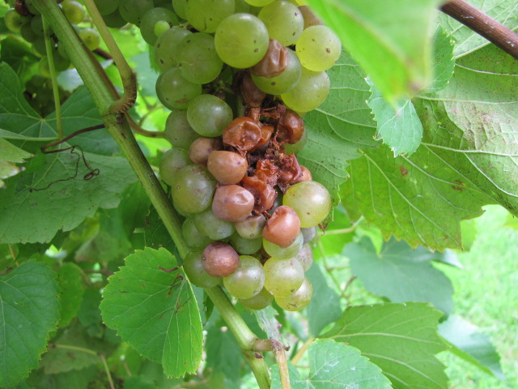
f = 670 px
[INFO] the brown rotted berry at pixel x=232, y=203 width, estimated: 12 mm
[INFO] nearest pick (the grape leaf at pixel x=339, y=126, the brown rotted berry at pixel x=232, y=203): the brown rotted berry
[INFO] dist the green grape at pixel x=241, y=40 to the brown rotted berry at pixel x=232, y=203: 47 mm
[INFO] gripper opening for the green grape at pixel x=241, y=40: 15 mm
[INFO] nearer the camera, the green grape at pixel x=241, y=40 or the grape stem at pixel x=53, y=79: the green grape
